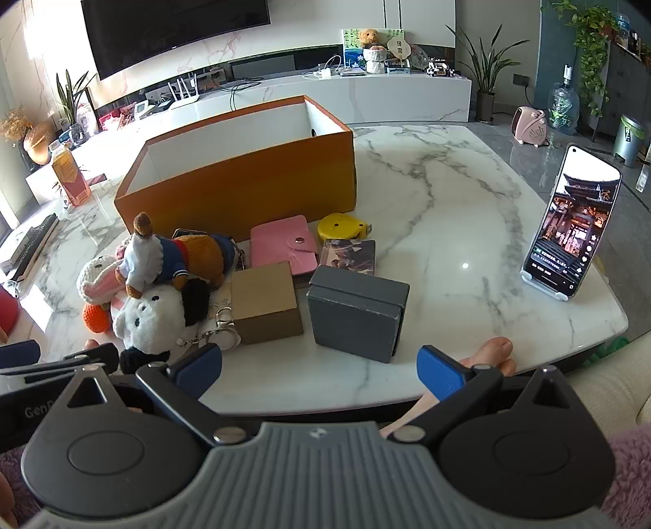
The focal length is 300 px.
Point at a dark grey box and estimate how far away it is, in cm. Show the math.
Position in the image: (356, 311)
Edge pixels: (308, 303), (401, 324)
Span in the image = sqrt((401 - 308)**2 + (324 - 303)**2) = 95 px
True span ~ 7.0 cm
Depth = focal length * true span / span in the image = 300 * 7.0 / 95 = 22.1 cm
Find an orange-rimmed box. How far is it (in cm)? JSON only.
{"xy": [229, 173], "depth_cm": 31.6}
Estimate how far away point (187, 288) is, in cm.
26.1
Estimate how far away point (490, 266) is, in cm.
32.4
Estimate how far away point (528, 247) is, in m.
0.339
